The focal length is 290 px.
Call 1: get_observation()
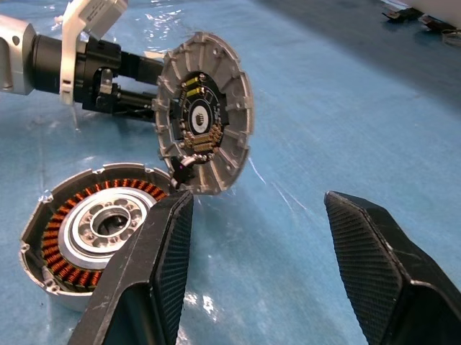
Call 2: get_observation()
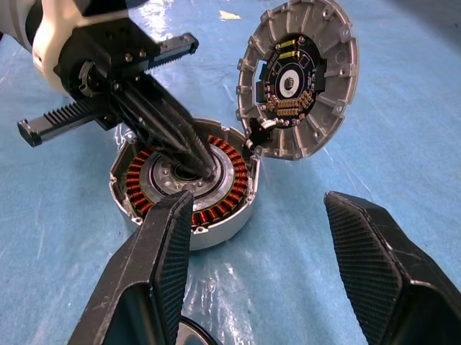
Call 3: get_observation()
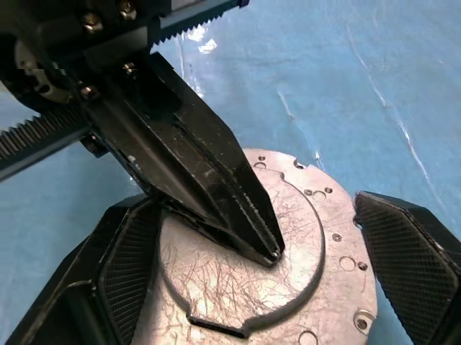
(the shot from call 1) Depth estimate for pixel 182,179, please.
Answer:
182 mm
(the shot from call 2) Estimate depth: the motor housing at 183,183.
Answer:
176 mm
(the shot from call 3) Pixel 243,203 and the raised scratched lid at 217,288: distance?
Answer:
24 mm
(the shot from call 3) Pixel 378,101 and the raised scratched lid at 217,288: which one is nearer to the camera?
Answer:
The raised scratched lid at 217,288
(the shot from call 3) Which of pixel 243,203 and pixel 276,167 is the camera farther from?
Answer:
Pixel 276,167
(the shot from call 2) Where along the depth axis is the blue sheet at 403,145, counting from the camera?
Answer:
248 mm
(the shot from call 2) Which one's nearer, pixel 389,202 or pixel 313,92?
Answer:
Pixel 313,92
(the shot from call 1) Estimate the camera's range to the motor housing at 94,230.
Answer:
170 mm
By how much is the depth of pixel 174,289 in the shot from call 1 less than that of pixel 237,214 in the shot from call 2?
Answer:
83 mm
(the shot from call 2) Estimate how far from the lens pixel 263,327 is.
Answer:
153 mm
